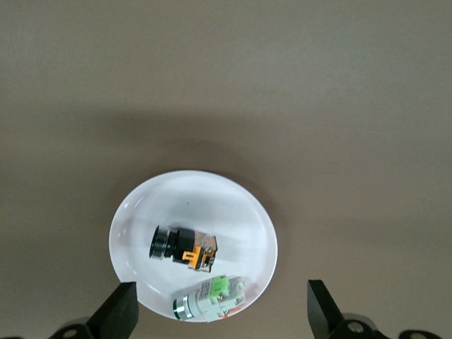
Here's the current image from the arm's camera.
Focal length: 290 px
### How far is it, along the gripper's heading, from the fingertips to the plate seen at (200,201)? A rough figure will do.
16 cm.

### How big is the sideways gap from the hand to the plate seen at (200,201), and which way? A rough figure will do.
3 cm left.

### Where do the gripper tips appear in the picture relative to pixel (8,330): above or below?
Above.

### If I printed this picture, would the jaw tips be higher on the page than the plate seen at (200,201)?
No.

